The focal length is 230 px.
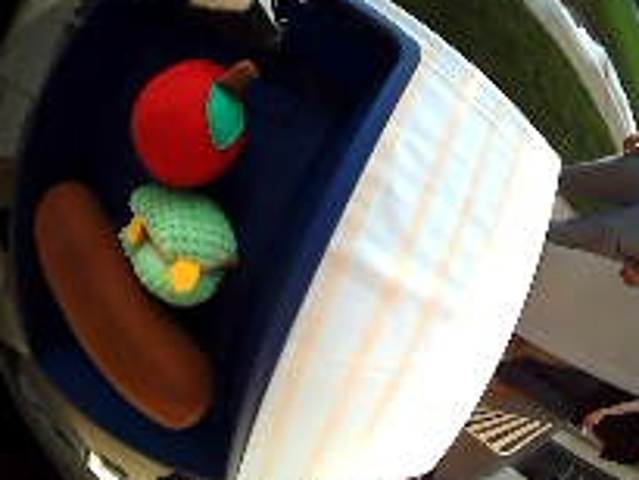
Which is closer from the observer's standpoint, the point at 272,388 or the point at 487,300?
the point at 272,388

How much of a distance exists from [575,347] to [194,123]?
1.945m

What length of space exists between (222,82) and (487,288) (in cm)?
37.5

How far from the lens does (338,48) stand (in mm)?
142

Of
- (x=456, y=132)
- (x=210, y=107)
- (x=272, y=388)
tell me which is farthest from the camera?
(x=272, y=388)

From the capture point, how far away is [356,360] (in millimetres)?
263

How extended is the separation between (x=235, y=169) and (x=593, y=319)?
6.242ft

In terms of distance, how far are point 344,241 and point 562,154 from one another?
2.195 metres

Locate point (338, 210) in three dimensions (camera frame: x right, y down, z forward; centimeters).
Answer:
(1.0, -1.5, 12.7)

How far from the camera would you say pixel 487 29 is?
33.82 inches

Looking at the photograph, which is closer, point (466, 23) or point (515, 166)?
point (515, 166)

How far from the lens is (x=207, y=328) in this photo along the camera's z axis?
226 mm

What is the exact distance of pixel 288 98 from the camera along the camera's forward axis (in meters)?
0.194

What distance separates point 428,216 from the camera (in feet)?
0.797

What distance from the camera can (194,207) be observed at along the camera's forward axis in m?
0.153

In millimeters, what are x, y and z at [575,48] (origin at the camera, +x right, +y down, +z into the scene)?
(2502, -1970, 912)

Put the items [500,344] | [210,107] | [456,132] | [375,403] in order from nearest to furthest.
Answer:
1. [210,107]
2. [456,132]
3. [375,403]
4. [500,344]

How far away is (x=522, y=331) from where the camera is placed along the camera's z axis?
128.6 centimetres

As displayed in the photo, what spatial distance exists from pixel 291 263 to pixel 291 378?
0.188 m

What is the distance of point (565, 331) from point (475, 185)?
66.83 inches

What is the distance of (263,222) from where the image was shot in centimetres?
21.4

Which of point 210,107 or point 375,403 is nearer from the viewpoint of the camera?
point 210,107

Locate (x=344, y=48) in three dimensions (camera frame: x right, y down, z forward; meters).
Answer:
(0.009, -0.138, 0.139)
